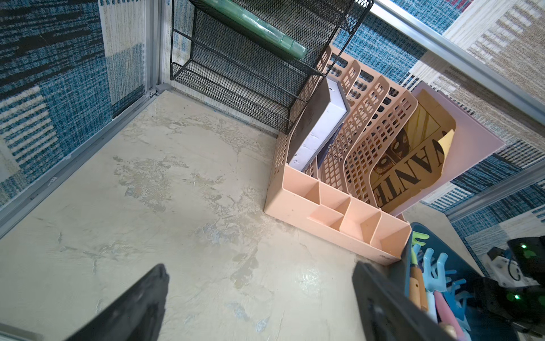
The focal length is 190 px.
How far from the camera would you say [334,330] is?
0.319 metres

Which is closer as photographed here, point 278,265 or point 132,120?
point 278,265

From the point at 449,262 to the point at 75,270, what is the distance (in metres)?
0.782

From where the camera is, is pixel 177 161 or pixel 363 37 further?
pixel 363 37

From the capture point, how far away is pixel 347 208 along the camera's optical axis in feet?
1.342

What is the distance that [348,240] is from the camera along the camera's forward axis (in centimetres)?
41.4

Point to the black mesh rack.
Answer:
(235,74)

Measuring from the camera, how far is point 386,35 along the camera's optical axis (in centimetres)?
45.2

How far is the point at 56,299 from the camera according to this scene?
226mm

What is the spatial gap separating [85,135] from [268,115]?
43.4 cm

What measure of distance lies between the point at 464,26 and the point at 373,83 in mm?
203

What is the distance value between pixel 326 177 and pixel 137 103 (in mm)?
537

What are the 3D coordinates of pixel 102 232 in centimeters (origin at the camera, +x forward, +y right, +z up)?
(28.5, -24.1, -9.4)

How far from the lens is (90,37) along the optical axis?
0.339 m

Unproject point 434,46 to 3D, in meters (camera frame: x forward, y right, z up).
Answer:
(0.426, 0.381, 0.249)

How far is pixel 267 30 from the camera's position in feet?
1.154

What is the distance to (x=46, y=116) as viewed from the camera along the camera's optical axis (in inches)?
12.21

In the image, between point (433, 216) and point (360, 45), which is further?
point (433, 216)
